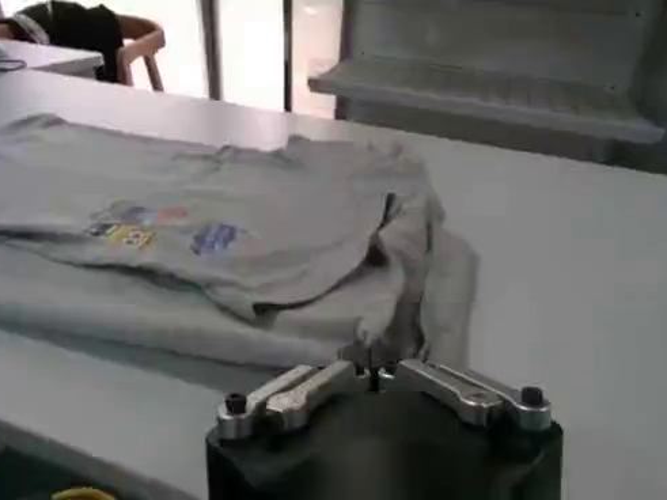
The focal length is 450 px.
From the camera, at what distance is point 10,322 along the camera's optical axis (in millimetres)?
302

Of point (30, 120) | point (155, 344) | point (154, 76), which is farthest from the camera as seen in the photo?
point (154, 76)

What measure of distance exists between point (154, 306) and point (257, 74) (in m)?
1.83

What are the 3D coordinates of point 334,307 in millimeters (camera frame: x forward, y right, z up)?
(294, 1, -38)

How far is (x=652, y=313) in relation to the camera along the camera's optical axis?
0.34 metres

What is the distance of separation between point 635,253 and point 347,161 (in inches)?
12.30

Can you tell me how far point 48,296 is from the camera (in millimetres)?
313

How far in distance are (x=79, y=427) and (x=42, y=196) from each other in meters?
0.29

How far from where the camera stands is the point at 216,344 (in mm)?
274

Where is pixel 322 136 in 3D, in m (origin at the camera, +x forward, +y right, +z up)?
(0.644, -0.014, 0.160)

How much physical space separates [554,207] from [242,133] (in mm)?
418

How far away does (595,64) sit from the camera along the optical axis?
4.283 feet

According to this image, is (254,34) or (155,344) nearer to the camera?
(155,344)

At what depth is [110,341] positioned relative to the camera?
0.29 metres

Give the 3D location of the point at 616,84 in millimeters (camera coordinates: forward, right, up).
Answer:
(1309, 853, 497)

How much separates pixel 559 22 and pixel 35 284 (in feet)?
4.83

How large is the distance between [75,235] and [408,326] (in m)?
0.27

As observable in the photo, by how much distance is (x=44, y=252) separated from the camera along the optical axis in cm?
36.0

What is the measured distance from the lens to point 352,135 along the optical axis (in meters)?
0.66

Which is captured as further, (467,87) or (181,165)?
(467,87)

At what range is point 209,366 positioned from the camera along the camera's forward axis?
10.77 inches

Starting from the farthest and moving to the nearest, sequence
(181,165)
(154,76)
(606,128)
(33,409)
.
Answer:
(154,76) → (606,128) → (181,165) → (33,409)

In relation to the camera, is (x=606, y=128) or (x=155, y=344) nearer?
(x=155, y=344)
